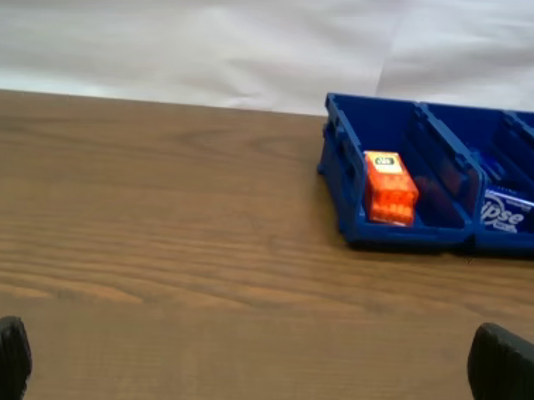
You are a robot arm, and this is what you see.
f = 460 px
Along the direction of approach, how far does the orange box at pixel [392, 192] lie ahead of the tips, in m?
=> 0.292 metres
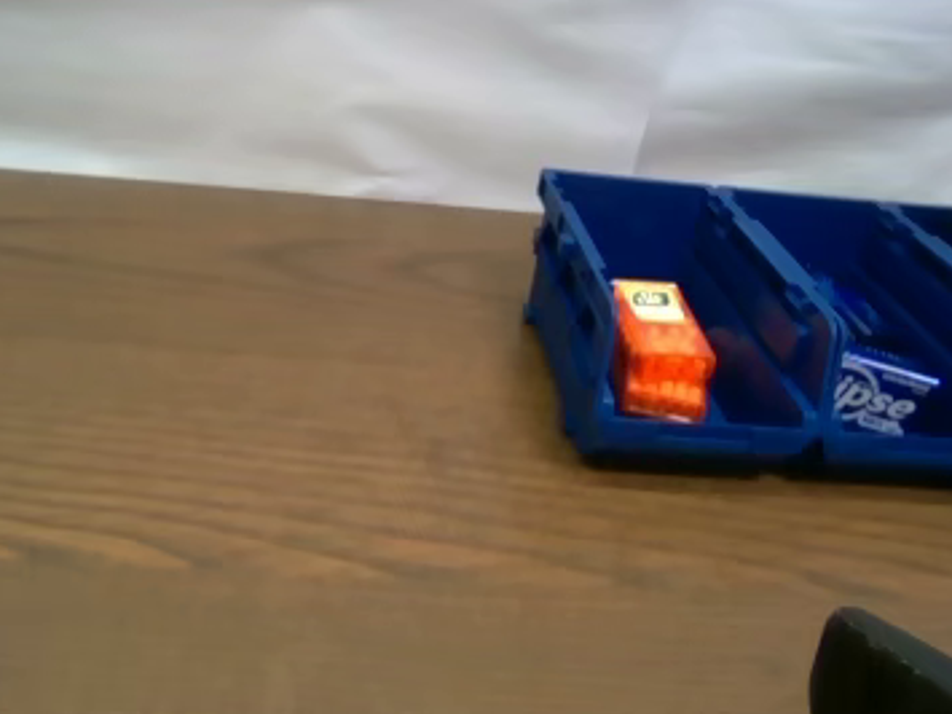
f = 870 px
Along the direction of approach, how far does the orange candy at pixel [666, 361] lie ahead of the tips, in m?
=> 0.292 metres
